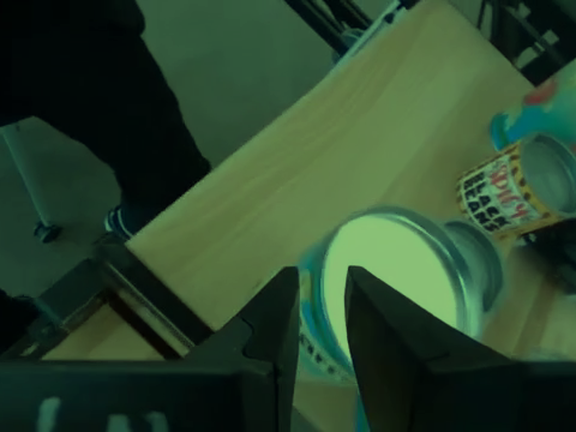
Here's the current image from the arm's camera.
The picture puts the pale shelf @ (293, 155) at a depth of 24.8 cm.
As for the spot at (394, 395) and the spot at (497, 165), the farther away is the spot at (497, 165).
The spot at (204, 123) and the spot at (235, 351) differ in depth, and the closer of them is the spot at (235, 351).
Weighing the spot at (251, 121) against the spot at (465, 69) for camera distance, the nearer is the spot at (465, 69).
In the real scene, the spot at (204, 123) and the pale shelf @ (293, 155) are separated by 98.4 cm, point to point.
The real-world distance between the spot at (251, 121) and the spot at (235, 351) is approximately 121.0 cm.
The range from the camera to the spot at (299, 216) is 23.5 cm.
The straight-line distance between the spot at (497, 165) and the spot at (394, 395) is 25.3 cm.
